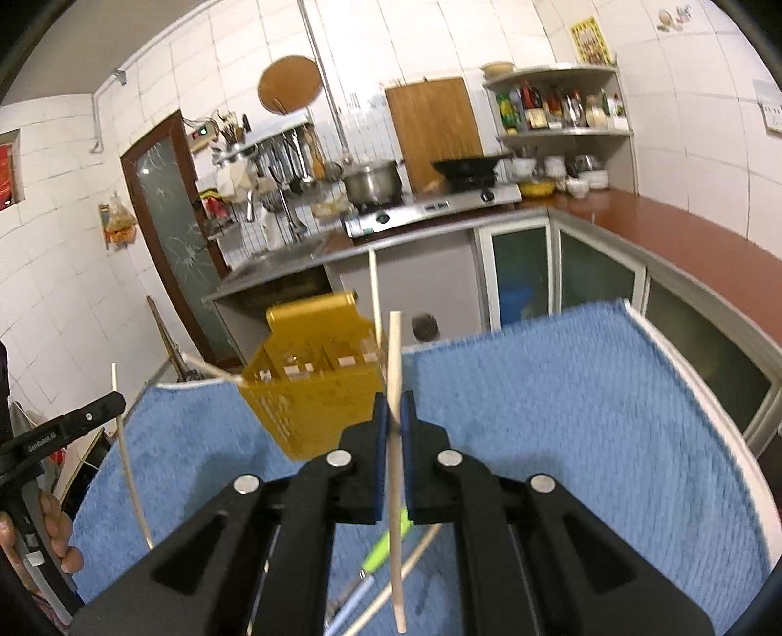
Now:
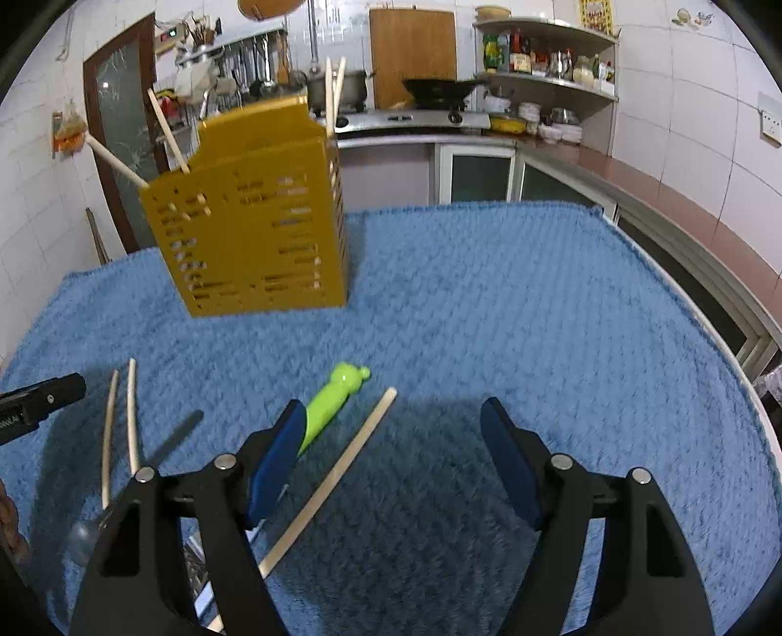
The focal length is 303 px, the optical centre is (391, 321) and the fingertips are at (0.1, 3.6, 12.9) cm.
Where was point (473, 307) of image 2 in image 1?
[500, 450]
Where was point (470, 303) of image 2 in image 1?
[498, 447]
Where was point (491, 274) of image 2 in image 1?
[517, 413]
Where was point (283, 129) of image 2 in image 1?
[339, 324]
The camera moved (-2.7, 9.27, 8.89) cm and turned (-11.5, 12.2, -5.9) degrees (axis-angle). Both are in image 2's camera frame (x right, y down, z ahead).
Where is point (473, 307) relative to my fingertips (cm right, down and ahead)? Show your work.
Same point in image 1: (500, 450)
Lens distortion: too large to triangulate
Estimated depth: about 23.2 cm
Right of the camera = (x - centre x) * depth / focal length = (473 - 391) * 23.2 / 303 = 6.3 cm
Down from the camera = (y - centre y) * depth / focal length = (307 - 321) * 23.2 / 303 = -1.1 cm
From the fingertips = (right, down, depth) - fingertips = (6.3, -1.1, 23.2) - (0.1, 3.6, 12.9) = (6.2, -4.7, 10.3) cm
Between the fingers? no
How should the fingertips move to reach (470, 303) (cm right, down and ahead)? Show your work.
Same point in image 1: (498, 447)
Lens distortion: too large to triangulate
Estimated depth: about 23.7 cm
Right of the camera = (x - centre x) * depth / focal length = (470 - 391) * 23.7 / 303 = 6.2 cm
Down from the camera = (y - centre y) * depth / focal length = (303 - 321) * 23.7 / 303 = -1.4 cm
From the fingertips = (right, down, depth) - fingertips = (6.2, -1.4, 23.7) - (0.1, 3.6, 12.9) = (6.1, -5.0, 10.8) cm
Between the fingers? no
